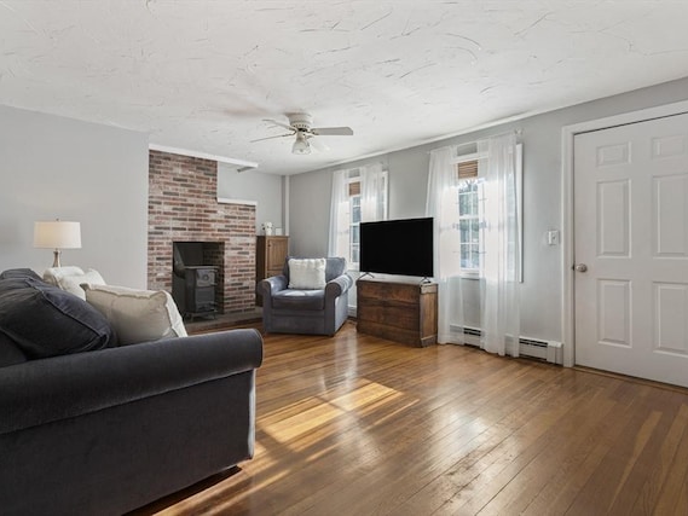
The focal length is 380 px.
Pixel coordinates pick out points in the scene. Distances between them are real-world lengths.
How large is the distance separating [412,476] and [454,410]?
860 mm

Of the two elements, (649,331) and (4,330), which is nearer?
(4,330)

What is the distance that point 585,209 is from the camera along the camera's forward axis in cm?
344

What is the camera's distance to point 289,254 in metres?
6.89

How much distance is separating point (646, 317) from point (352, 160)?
13.3ft

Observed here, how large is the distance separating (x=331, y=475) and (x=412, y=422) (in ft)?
2.44

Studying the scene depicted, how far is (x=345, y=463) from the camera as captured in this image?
1905 mm

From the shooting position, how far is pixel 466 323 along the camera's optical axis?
4362 millimetres

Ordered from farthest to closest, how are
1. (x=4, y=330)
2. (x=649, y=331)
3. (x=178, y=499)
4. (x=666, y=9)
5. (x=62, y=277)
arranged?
(x=649, y=331) > (x=62, y=277) > (x=666, y=9) > (x=178, y=499) > (x=4, y=330)

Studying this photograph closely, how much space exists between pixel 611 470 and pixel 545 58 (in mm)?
2597

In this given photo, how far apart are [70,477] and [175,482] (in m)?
0.40

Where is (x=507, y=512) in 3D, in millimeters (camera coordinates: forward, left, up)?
(1553, -673, -1052)

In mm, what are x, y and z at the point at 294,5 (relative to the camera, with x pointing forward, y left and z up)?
(2091, 276, 1404)

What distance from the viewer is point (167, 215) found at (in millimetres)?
5238

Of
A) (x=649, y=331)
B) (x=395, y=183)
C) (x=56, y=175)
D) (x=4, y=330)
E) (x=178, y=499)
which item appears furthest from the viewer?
(x=395, y=183)

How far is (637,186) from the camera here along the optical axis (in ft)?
10.3

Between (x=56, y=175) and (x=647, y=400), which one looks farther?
(x=56, y=175)

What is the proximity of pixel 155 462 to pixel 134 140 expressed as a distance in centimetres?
391

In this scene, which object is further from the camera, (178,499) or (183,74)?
(183,74)

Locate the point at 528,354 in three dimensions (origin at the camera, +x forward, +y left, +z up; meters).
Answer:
(3.76, -1.85, -0.97)

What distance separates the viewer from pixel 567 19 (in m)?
2.22

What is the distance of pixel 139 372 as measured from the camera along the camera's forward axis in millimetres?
1464

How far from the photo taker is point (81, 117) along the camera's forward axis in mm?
3905
